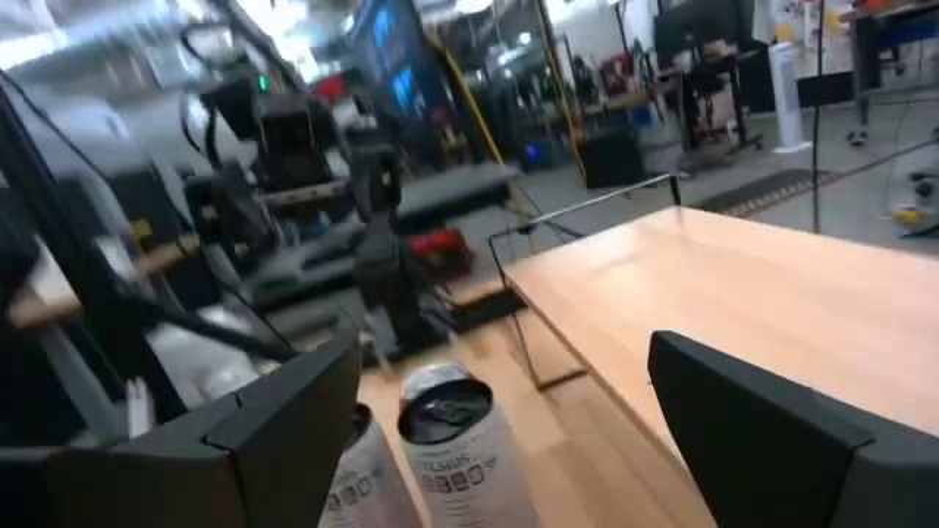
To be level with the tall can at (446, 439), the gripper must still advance 3.6 in.
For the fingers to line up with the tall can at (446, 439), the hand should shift 0.8 in to the left.
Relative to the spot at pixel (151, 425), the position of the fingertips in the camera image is higher.
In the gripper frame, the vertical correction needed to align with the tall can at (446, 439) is 4.1 in down.
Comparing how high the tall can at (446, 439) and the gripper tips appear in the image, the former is lower.
